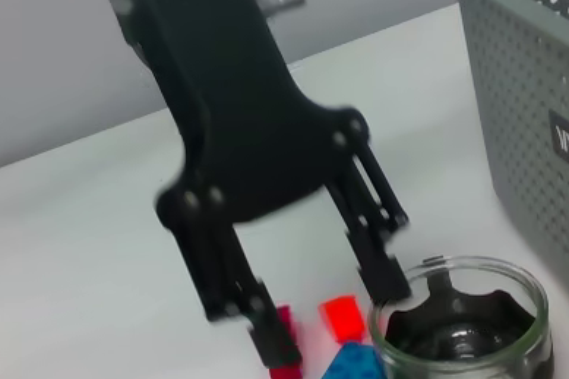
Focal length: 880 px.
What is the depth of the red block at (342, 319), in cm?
44.0
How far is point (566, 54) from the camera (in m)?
0.35
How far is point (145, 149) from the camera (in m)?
0.72
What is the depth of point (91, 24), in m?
0.77
